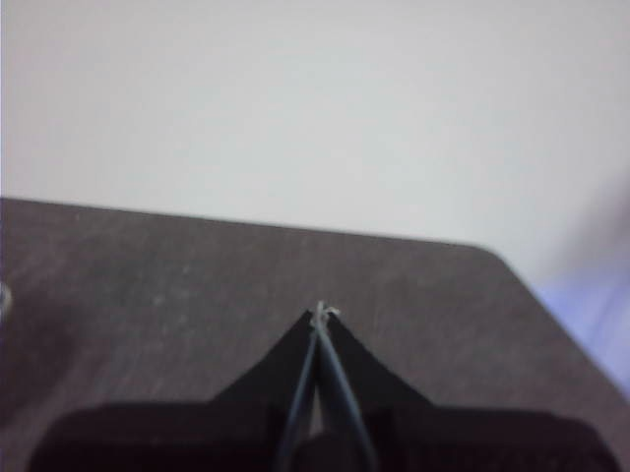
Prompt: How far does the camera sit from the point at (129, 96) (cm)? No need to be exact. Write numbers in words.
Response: seventy-one centimetres

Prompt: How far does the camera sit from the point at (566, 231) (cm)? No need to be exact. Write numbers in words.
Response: eighty-five centimetres

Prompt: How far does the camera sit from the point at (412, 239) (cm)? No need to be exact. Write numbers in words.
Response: eighty-six centimetres

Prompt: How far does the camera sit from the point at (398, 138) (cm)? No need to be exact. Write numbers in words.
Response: seventy-six centimetres

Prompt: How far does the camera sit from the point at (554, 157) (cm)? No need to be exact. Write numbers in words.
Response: seventy-eight centimetres

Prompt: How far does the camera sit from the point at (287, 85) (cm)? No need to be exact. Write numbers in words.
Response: seventy-one centimetres

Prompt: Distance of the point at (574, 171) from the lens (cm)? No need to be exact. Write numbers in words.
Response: seventy-nine centimetres

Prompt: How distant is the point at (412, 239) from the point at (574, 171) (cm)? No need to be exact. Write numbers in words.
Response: thirty-one centimetres

